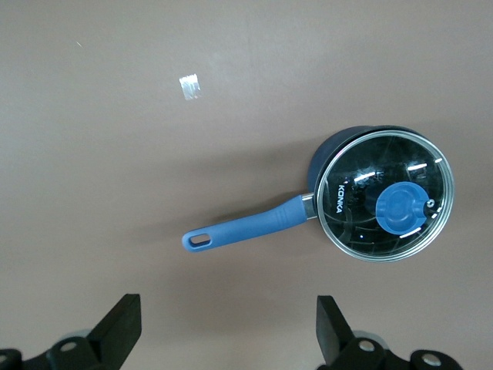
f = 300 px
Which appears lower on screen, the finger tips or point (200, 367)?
point (200, 367)
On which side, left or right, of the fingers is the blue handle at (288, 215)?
right
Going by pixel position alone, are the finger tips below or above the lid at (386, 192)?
below
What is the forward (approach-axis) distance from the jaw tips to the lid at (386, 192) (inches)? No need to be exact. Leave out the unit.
7
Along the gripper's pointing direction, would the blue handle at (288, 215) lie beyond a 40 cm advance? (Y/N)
N
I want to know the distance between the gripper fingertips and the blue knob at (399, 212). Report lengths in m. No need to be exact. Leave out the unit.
0.25
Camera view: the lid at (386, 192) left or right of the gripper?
right
